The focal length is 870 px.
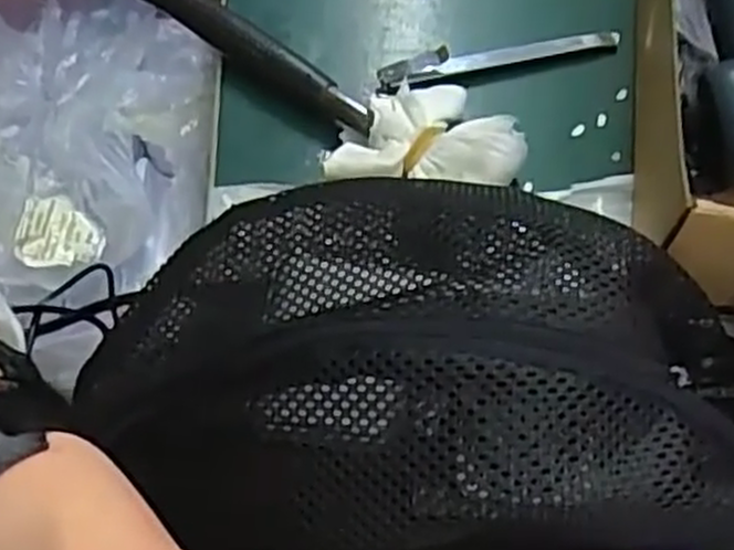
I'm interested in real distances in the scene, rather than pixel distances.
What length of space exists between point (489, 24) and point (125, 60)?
41.6 centimetres

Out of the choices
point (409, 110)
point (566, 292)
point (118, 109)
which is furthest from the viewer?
point (118, 109)

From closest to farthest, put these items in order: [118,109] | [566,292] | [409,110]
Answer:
[566,292]
[409,110]
[118,109]

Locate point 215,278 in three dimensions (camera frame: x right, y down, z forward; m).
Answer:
(-0.060, 0.001, 0.352)

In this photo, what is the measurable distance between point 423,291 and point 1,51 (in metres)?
0.547

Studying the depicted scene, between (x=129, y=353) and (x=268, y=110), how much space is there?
0.432 feet

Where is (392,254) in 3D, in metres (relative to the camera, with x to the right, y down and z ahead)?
(0.010, -0.008, 0.335)

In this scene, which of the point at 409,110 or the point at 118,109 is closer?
the point at 409,110

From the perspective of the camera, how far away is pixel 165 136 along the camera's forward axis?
74.1cm

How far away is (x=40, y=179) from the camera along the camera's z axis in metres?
0.710

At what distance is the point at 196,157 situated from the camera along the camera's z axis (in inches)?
29.82

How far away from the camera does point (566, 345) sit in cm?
33.5

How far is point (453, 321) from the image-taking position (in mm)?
343

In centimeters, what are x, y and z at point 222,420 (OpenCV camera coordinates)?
(-5.9, 5.9, 36.2)

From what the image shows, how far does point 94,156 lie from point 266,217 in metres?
0.435

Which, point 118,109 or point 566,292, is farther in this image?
point 118,109

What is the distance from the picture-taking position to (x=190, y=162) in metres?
0.759

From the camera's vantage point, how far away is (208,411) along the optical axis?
0.361 m

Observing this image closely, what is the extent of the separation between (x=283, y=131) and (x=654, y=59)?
18.9 cm

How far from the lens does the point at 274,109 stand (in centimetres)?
41.2

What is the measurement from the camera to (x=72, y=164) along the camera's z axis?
0.714 metres

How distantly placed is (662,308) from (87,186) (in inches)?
20.57
